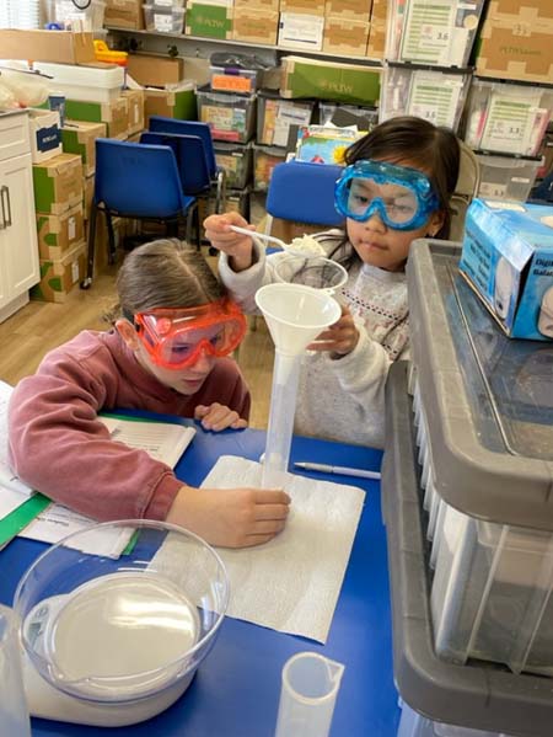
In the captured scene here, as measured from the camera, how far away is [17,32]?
3.68m

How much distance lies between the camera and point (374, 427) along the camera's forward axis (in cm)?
114

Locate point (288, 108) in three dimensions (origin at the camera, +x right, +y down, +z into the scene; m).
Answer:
(0.08, -1.88, 4.55)

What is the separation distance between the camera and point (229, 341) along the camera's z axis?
1.03m

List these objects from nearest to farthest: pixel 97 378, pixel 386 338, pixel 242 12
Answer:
pixel 97 378, pixel 386 338, pixel 242 12

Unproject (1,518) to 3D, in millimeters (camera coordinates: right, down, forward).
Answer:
(-351, 192, 802)

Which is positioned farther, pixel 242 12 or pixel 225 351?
pixel 242 12

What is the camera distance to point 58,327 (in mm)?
3178

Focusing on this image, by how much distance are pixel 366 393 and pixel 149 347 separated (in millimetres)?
359

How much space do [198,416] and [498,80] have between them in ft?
8.84

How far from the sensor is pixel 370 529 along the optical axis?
849mm

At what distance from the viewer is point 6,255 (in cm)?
306

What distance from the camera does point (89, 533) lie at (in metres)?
0.74

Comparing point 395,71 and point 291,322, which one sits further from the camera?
point 395,71

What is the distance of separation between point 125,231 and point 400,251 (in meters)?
3.67

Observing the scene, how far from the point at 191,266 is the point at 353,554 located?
0.53 meters

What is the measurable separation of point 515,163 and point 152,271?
8.87 feet

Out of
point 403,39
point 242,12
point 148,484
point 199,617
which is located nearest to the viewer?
point 199,617

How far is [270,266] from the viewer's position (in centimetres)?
118

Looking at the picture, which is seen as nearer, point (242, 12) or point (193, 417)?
point (193, 417)

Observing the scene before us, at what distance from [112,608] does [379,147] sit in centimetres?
93

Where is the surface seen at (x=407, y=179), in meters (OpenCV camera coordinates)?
(0.22, -0.32, 1.06)

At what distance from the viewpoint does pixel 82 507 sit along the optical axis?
80 cm
